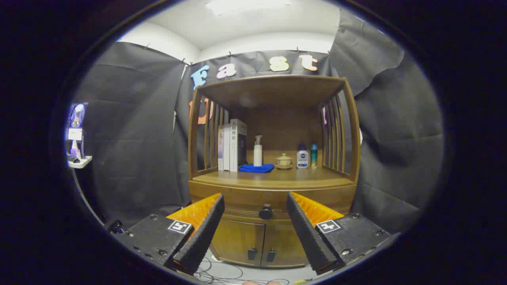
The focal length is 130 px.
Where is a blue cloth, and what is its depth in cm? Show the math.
Location: (247, 168)
Edge pixels: (239, 168), (273, 168)
Apparent size = 273 - 239 = 34 px
Real size ≈ 15.1 cm
Distance from the camera = focal length · real size / apparent size = 130 · 15.1 / 34 = 57.7 cm
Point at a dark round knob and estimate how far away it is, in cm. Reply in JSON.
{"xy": [266, 212], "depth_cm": 28.2}
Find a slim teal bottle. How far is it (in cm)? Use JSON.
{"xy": [314, 149], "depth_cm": 62.0}
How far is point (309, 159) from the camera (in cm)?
64.6
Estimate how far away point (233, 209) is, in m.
0.338
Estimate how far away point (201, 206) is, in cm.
10.7
